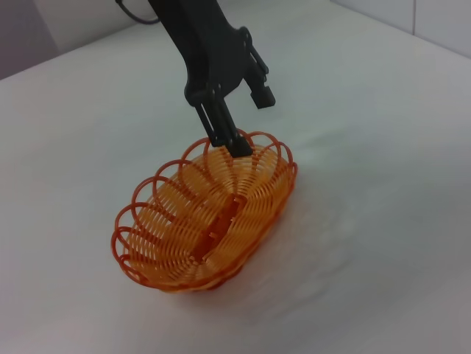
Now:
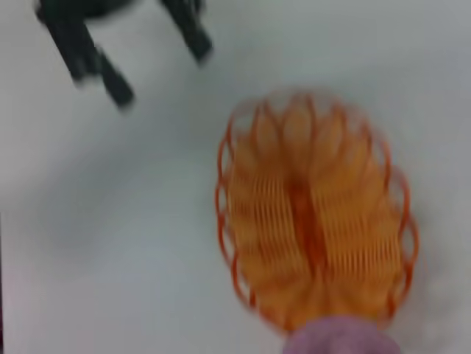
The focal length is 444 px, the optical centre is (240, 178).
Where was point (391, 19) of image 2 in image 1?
[287, 92]
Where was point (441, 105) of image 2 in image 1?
[337, 136]
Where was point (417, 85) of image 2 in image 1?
[316, 128]
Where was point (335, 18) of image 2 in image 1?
[244, 101]
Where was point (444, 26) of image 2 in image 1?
[328, 88]
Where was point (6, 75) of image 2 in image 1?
out of view
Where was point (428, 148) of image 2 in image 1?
[334, 166]
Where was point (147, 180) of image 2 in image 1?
[98, 244]
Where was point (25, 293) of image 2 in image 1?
out of view
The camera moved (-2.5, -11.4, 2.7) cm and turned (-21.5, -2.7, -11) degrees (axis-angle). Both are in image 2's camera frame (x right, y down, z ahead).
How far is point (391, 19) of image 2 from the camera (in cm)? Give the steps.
In image 1: (287, 92)
Lens distortion: small
Without the rotation = (287, 92) rotated by (21.5, 2.7, 11) degrees = (354, -89)
Disparity in y = -89 − 19 = -108 px
Pixels from centre = -89 − 178 = -267 px
Depth = (focal length × move down − pixels from centre × move ahead) ÷ disparity = (444 × (-11.4) − (-267) × 2.7) ÷ (-108) = (-5061.6 − (-720.9)) ÷ (-108) = -4340.7 ÷ (-108) = 40.2 cm
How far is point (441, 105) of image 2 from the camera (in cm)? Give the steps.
In image 1: (337, 136)
Lens distortion: small
Without the rotation = (337, 136) rotated by (21.5, 2.7, 11) degrees = (395, -23)
Disparity in y = -23 − 105 = -128 px
Pixels from centre = -23 − 178 = -201 px
Depth = (focal length × move down − pixels from centre × move ahead) ÷ disparity = (444 × (-11.4) − (-201) × 2.7) ÷ (-128) = (-5061.6 − (-542.7)) ÷ (-128) = -4518.9 ÷ (-128) = 35.3 cm
